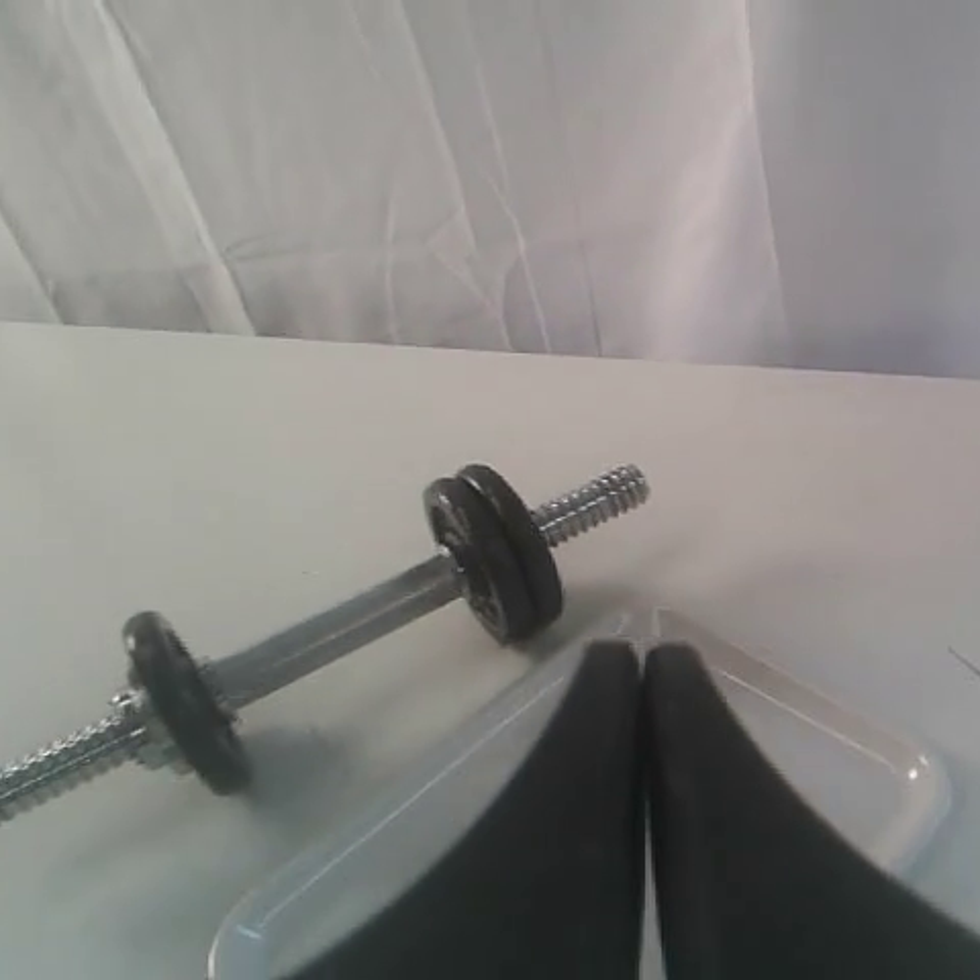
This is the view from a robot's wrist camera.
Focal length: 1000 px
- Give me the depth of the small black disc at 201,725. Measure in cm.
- About 40.9cm
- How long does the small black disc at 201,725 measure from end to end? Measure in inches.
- About 3.3in
